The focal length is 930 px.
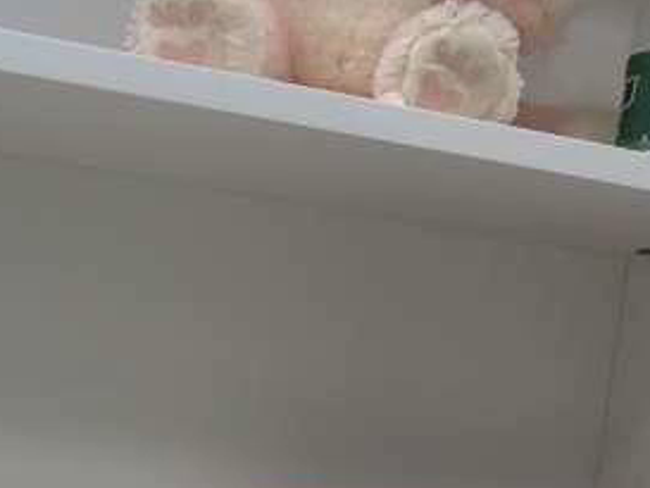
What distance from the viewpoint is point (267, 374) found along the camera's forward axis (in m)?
0.659

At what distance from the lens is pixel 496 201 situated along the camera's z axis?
0.537 m

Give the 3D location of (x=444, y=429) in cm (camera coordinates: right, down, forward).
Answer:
(8.6, 13.4, 66.0)

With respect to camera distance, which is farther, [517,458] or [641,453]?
[517,458]

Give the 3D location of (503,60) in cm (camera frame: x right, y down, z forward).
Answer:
(8.7, -8.8, 45.7)

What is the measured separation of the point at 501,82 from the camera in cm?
45.9

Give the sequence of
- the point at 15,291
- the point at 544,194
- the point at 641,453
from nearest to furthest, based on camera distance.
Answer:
the point at 544,194 < the point at 641,453 < the point at 15,291

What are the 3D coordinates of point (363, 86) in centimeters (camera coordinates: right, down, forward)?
(2.3, -8.6, 53.3)

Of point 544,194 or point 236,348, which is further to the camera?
point 236,348

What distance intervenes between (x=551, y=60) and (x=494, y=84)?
249mm

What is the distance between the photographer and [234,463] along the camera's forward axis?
65.2cm

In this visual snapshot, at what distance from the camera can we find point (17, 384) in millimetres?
653

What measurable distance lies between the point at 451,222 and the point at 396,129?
0.206 m

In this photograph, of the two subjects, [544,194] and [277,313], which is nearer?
[544,194]

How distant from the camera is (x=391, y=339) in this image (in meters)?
0.664

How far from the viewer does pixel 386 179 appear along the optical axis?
52.7cm

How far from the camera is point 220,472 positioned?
0.651m

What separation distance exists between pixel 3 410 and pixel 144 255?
0.139 m

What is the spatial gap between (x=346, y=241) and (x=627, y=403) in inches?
9.01

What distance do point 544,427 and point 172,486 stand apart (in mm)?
267

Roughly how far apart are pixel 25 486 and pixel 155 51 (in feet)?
1.076

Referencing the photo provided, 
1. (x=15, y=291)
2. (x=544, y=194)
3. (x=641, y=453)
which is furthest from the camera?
(x=15, y=291)

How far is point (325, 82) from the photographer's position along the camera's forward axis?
53.9cm
